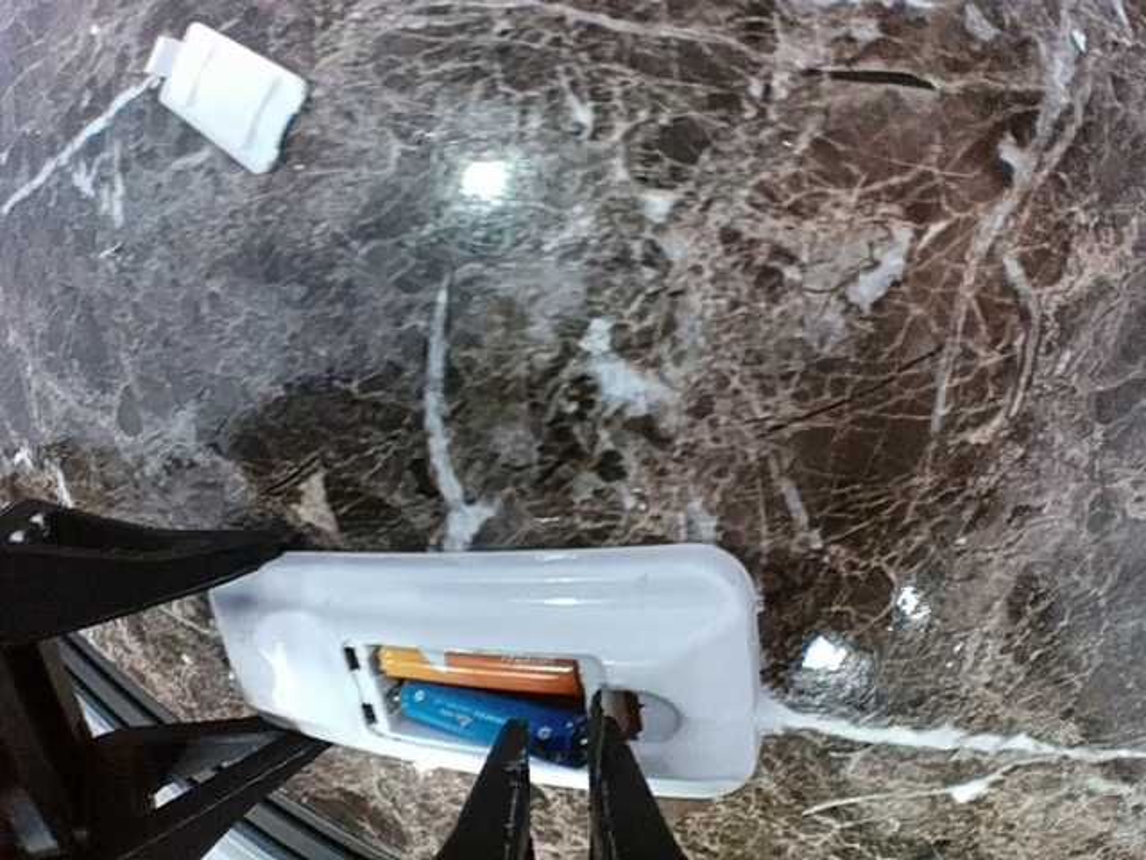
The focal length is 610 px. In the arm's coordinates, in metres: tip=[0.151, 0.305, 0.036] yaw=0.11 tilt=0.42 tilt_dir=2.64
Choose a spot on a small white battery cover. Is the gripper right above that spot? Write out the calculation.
Small white battery cover: at (240, 99)
Spot straight below the gripper: (570, 722)
Gap right in the picture: about -0.088 m
Gap up in the picture: about 0.123 m
Picture right, in the arm's axes = (cos(yaw), sin(yaw)) = (cos(0.11), sin(0.11)) = (0.994, 0.110)
Picture up, in the arm's axes = (-sin(yaw), cos(yaw)) = (-0.110, 0.994)
Move = gap right * picture right + gap up * picture up = -0.088 * (0.994, 0.110) + 0.123 * (-0.110, 0.994) = (-0.101, 0.113) m
Target = tip + move = (0.151, 0.305) + (-0.101, 0.113) = (0.050, 0.418) m
Length of the move = sqrt((-0.101)^2 + 0.113^2) = 0.152 m
Lined up (within 0.02 m)? 0.152 >= 0.02, so no
